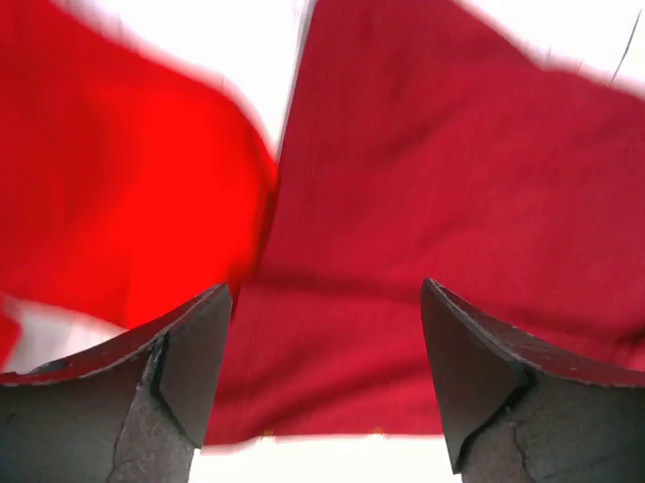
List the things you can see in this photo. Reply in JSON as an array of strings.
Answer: ["dark red cloth", "bright red cloth", "white surface", "two gripper fingers"]
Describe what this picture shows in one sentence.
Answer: A gripper's two dark fingers are held over a dark red cloth and a brighter red cloth lying on a white surface.
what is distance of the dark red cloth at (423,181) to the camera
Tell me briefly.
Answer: That's 279 mm.
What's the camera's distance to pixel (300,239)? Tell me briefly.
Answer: Pixel (300,239) sits about 266 mm away.
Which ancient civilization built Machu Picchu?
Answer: The Inca
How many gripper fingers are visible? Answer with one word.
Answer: Two
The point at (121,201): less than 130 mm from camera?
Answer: No.
